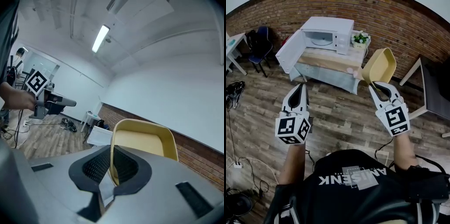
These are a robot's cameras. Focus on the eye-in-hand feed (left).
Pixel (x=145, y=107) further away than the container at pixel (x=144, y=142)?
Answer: Yep
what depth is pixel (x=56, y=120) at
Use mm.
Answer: 2093 mm
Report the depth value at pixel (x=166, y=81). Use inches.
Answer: 38.6 in
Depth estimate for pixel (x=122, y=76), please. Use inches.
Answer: 101.3 in
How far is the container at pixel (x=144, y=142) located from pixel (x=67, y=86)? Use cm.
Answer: 346.7 cm
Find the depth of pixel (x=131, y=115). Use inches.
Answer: 61.6 in
